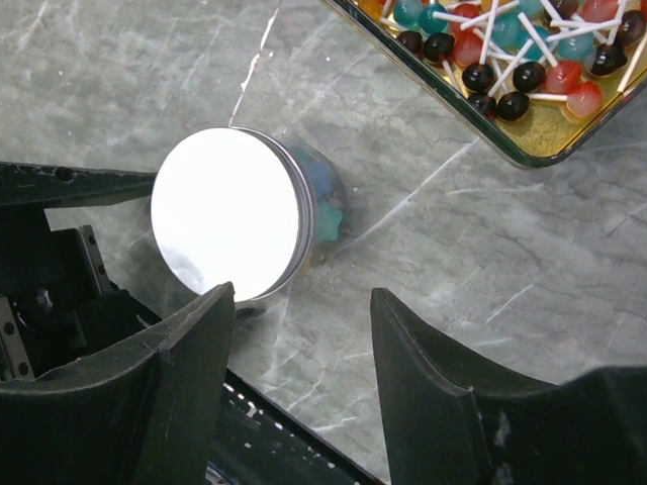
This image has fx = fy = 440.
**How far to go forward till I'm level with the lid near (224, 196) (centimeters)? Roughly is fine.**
6 centimeters forward.

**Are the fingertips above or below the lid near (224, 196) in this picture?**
Below.

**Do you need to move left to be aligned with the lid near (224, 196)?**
Yes.

